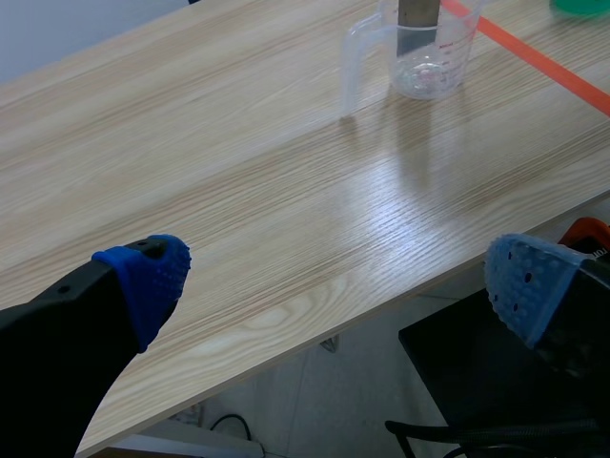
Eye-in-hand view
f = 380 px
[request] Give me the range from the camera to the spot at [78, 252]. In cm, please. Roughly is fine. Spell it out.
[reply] thirty-six centimetres
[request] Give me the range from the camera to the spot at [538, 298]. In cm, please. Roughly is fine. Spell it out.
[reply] nine centimetres
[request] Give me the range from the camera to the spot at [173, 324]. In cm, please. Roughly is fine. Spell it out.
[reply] thirty centimetres
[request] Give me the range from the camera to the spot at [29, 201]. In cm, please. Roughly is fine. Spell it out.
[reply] forty-two centimetres
